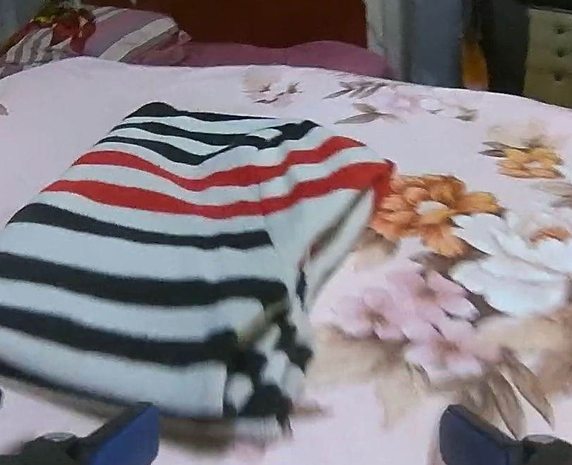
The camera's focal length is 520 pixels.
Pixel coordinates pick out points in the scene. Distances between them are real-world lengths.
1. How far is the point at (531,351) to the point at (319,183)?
165 mm
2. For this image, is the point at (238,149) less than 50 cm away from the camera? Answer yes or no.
yes
